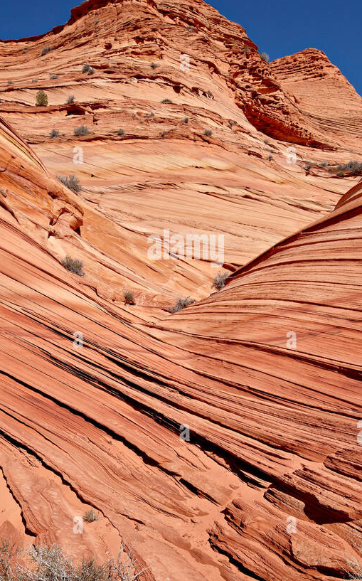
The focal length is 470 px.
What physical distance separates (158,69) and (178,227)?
63.1 feet

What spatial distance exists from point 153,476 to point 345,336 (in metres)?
2.80

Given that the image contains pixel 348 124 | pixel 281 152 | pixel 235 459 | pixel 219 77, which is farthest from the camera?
pixel 348 124

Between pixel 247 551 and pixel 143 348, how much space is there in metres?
3.11

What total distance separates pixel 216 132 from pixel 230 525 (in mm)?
24282

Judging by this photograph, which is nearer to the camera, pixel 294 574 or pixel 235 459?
pixel 294 574

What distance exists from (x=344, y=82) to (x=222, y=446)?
59.8 m

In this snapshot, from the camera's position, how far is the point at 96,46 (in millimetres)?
34561

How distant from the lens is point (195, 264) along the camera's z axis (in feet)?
44.7

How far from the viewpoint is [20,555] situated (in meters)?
3.90

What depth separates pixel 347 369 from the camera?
214 inches

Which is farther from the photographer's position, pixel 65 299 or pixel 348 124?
pixel 348 124

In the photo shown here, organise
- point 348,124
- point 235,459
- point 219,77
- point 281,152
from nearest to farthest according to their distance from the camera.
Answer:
point 235,459 < point 281,152 < point 219,77 < point 348,124

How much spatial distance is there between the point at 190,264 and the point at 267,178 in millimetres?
11203

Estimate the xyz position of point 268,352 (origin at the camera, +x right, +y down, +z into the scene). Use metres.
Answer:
(1.14, 0.80, 6.18)

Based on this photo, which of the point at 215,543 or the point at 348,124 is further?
the point at 348,124

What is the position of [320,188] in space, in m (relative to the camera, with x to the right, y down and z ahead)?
(7.18, -5.25, 24.22)

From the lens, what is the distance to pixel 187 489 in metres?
4.82

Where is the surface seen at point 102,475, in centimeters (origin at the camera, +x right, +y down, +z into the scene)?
(-81, 189, 490)

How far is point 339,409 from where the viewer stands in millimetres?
5103

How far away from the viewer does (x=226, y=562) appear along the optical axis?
3.99 metres

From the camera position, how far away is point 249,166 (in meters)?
23.3

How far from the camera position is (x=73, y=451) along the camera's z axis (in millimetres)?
5098
